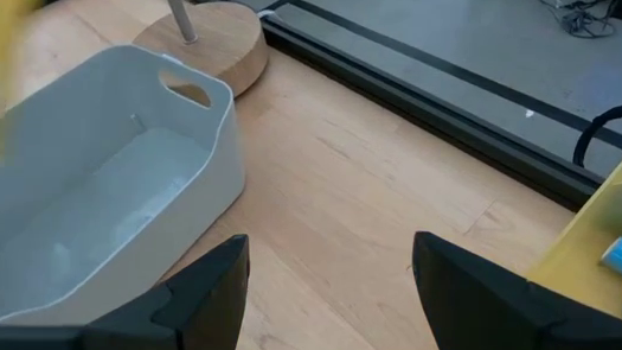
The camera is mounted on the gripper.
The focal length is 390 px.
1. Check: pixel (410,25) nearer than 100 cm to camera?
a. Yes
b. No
b. No
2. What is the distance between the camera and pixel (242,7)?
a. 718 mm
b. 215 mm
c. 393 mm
c. 393 mm
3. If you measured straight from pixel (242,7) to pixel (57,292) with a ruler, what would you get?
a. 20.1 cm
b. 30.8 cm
b. 30.8 cm
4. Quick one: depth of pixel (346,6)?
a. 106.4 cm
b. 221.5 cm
b. 221.5 cm
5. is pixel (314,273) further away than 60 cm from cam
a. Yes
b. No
b. No
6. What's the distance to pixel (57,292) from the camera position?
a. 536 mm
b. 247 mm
b. 247 mm
